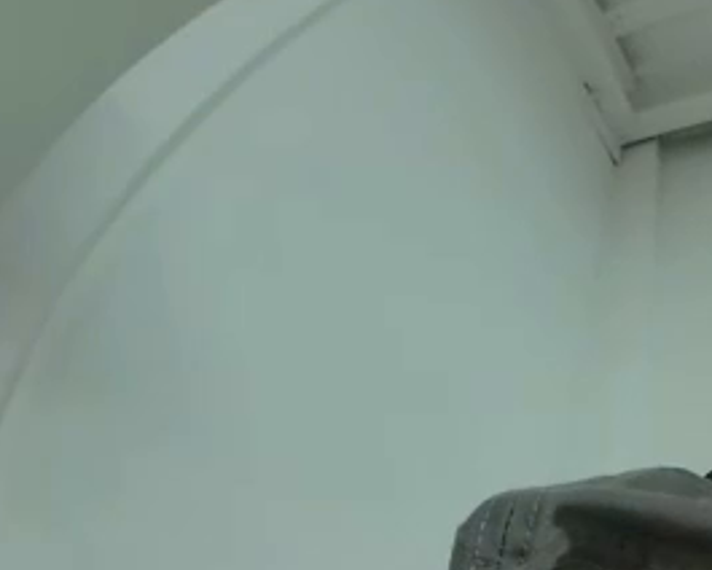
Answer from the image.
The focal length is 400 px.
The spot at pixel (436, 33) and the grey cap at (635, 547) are 92.0 centimeters apart.
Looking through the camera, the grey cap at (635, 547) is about 7.3 centimeters away.
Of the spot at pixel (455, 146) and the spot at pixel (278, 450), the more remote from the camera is the spot at pixel (455, 146).
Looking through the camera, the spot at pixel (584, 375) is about 84.9 centimeters away.
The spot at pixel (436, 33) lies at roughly 78.7 centimeters from the camera.
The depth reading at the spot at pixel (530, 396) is 75.7 centimeters.
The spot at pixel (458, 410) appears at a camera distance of 64.9 centimeters.
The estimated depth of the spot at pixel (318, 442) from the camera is 51.9 centimeters.
